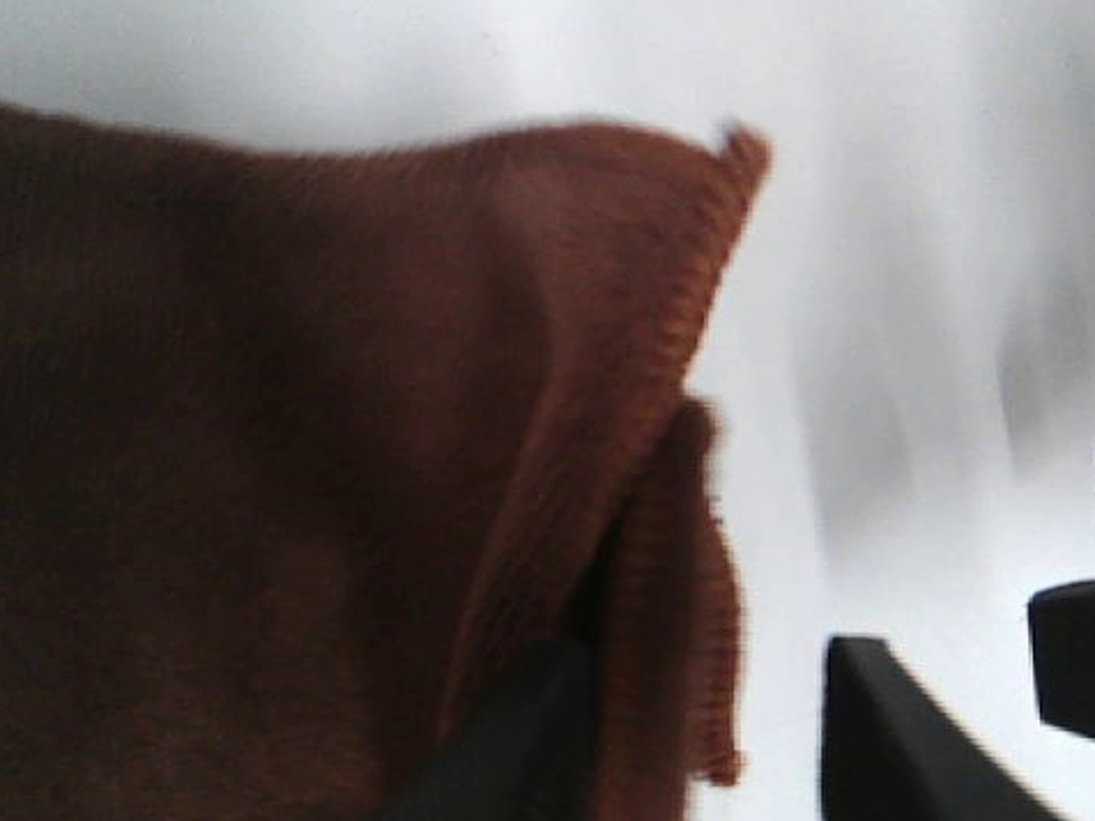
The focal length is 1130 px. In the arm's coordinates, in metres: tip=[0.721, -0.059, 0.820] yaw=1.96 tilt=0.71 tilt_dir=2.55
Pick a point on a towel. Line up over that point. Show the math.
Towel: pixel (231, 484)
Going straight down, the gripper lands at: (405, 618)
Gap right in the picture ≈ -0.025 m
Gap up in the picture ≈ 0.022 m
Picture right, in the arm's axes = (cos(yaw), sin(yaw)) = (cos(1.96), sin(1.96)) = (-0.379, 0.925)
Picture up, in the arm's axes = (-sin(yaw), cos(yaw)) = (-0.925, -0.379)
Move = gap right × picture right + gap up × picture up = -0.025 × (-0.379, 0.925) + 0.022 × (-0.925, -0.379) = (-0.011, -0.031) m
New position = tip + move = (0.721, -0.059) + (-0.011, -0.031) = (0.710, -0.090) m
Length of the move = √((-0.011)² + (-0.031)²) = 0.033 m
Lined up before the move (within 0.02 m)? 0.033 ≥ 0.02, so no
